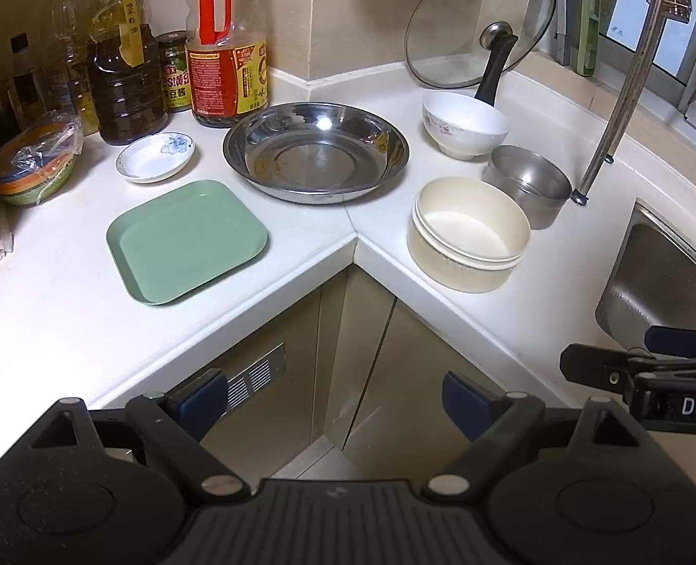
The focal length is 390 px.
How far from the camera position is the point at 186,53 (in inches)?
16.48

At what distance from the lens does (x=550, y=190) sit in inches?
17.46

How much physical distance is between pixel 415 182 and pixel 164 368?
0.341m

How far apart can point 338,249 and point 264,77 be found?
297mm

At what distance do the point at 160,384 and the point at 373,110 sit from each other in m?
0.496

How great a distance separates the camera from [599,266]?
40.0 cm

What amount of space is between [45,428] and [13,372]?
288 millimetres

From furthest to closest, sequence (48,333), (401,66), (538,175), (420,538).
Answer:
1. (401,66)
2. (538,175)
3. (48,333)
4. (420,538)

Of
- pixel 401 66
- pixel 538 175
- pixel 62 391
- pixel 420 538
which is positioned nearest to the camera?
pixel 420 538

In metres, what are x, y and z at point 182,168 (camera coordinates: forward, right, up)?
(0.419, -0.197, 0.137)

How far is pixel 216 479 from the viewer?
0.200 feet

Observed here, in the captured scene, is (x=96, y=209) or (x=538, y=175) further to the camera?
(x=538, y=175)

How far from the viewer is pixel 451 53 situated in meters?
0.662

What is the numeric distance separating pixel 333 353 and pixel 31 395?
1.486 feet

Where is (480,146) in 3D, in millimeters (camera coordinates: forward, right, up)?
(452, 169, 173)

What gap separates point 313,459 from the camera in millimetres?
971

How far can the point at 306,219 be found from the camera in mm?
388

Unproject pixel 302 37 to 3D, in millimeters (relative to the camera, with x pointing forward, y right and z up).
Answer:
(445, -59, 331)

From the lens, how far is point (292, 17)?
43.3cm

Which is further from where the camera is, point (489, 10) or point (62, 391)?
point (489, 10)

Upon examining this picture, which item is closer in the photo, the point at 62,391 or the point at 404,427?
the point at 62,391

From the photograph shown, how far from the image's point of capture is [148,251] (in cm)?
34.0

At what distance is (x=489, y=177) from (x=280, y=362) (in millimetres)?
344
